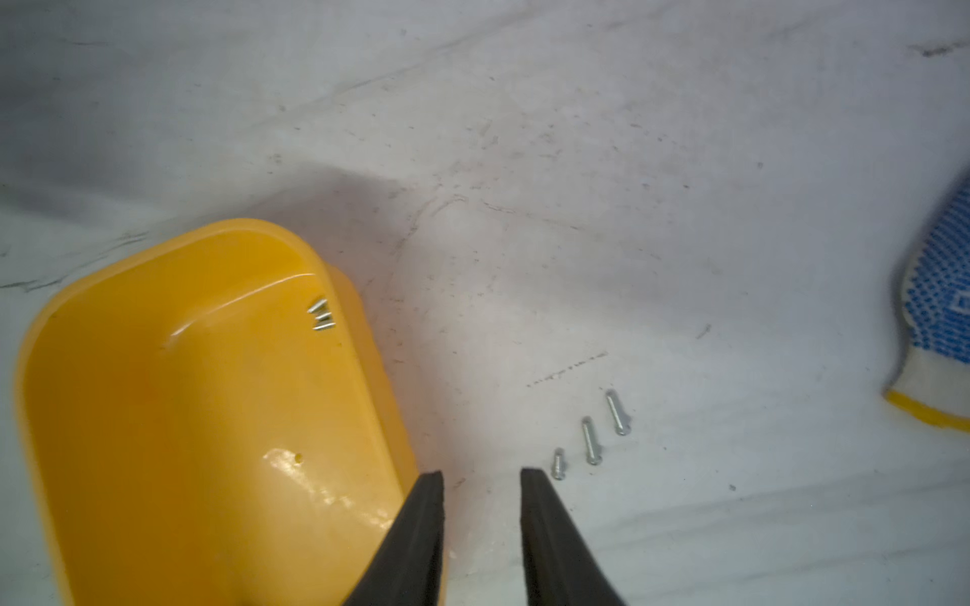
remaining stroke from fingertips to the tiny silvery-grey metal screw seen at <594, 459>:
9 centimetres
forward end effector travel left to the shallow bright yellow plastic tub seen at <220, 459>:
9 centimetres
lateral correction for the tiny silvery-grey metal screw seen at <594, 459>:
right
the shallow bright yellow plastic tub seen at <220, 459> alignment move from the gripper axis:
17 centimetres to the left, 10 centimetres down
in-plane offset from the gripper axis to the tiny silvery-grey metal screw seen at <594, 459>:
7 centimetres to the right, 9 centimetres down
